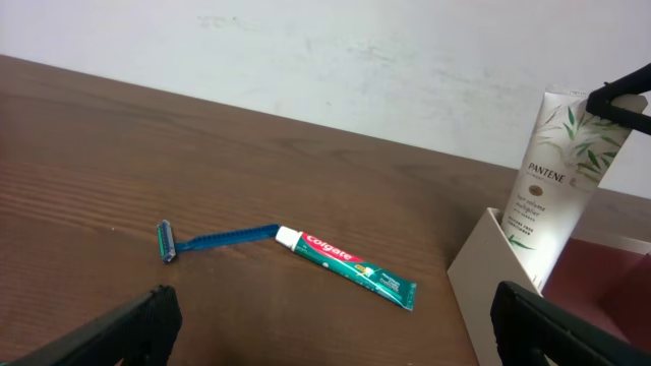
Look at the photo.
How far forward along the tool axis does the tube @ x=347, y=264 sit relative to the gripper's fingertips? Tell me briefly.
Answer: Something like 0.179 m.
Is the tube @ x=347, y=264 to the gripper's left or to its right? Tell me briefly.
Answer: Should be right.
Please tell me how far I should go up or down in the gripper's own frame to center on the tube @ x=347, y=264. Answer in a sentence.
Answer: Shift 0.136 m down.
